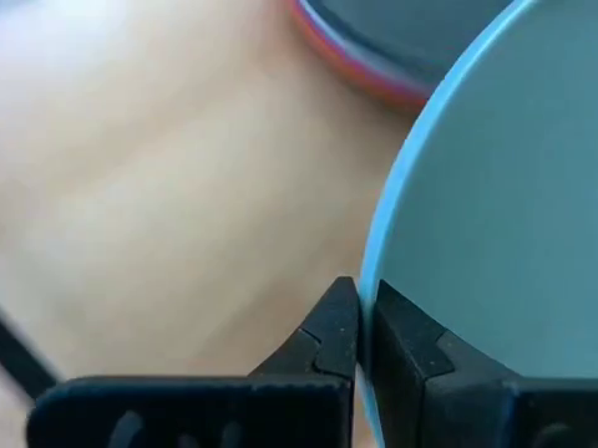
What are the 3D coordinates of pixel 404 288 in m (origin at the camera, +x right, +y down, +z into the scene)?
(0.029, 0.018, 0.110)

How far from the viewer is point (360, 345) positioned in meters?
0.09

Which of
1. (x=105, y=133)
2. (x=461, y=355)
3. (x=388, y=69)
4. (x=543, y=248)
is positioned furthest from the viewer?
(x=105, y=133)

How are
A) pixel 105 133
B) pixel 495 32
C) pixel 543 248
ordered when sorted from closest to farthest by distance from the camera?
pixel 495 32 → pixel 543 248 → pixel 105 133

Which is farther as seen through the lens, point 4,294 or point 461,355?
point 4,294

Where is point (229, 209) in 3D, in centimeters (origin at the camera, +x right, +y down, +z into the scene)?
(-6.0, -1.2, 35.9)

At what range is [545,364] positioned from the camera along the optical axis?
129mm

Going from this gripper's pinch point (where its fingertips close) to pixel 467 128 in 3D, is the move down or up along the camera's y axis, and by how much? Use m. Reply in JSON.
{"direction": "up", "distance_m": 0.045}

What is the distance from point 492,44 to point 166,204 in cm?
29.9

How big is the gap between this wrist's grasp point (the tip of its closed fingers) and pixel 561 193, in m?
0.07

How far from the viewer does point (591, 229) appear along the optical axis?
0.397ft

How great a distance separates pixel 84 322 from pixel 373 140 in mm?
304

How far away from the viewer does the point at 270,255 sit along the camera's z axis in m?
0.35

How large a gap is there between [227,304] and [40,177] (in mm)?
175

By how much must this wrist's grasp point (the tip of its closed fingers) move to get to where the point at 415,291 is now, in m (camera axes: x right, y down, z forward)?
(0.015, -0.001, 0.003)

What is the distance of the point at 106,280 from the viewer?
0.32 m

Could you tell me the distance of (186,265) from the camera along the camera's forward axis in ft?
1.11

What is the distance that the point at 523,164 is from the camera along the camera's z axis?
111mm

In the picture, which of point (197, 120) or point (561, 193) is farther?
point (197, 120)

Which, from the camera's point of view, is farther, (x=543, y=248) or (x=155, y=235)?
(x=155, y=235)

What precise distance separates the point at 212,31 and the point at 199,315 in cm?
26.3

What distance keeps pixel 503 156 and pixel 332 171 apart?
0.938 feet

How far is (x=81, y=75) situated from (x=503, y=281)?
364mm

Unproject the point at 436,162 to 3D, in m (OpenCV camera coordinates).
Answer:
(0.036, -0.016, 0.104)

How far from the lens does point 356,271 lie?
0.37 metres

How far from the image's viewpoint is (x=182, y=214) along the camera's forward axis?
13.72 inches

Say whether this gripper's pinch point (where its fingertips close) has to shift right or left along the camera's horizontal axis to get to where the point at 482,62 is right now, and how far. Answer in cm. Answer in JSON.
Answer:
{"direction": "right", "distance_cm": 2.9}
